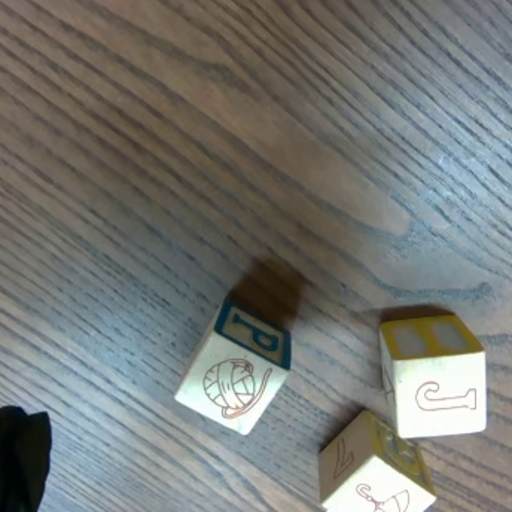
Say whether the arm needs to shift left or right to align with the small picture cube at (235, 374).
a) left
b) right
a
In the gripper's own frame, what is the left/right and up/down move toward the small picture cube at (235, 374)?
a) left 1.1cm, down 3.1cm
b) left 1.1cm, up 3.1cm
a
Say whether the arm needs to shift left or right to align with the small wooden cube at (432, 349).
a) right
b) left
a
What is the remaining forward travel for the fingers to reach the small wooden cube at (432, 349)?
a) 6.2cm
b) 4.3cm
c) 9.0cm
a
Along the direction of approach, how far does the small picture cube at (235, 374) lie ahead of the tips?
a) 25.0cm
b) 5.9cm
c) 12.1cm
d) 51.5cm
b
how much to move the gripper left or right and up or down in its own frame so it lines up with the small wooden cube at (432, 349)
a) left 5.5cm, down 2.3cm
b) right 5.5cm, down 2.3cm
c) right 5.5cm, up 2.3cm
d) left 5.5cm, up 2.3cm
b
